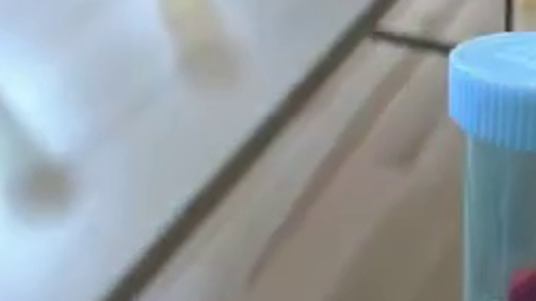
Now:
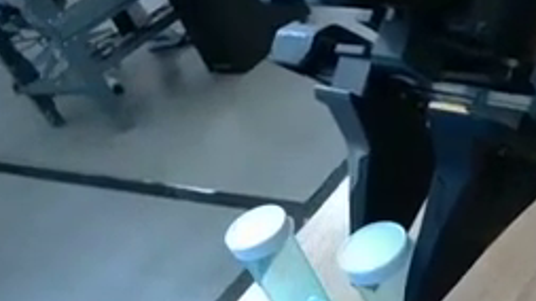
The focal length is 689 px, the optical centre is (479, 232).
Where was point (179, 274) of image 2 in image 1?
out of view
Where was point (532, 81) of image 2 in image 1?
moved
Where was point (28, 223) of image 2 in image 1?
out of view
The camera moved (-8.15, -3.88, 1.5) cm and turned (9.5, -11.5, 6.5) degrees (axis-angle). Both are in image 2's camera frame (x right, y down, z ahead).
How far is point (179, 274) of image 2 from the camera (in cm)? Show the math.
Match in image 1: out of view, so can't triangulate
Depth by eye ≈ 207.7 cm
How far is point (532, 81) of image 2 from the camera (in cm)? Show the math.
Match in image 1: it moved, so can't triangulate
Depth by eye ≈ 22.6 cm
